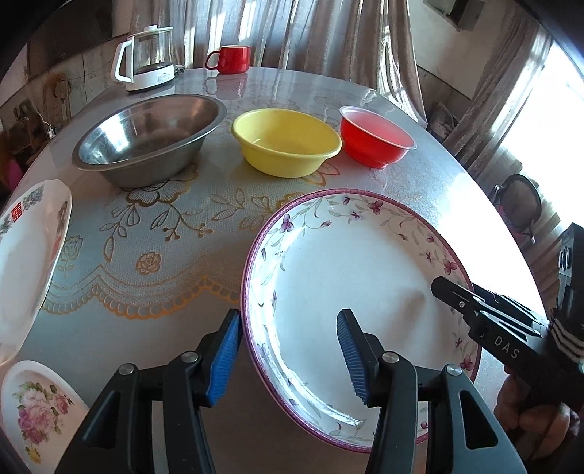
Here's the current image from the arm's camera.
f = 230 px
> i need the depth for the point at (257, 226)
No need to be exact.
Around 19 cm
> Between the point at (297, 271) and the point at (464, 237), what's the distance? No need to be exact.
Around 27 cm
> Need to know the nearer one: the point at (338, 379) or the point at (320, 65).
The point at (338, 379)
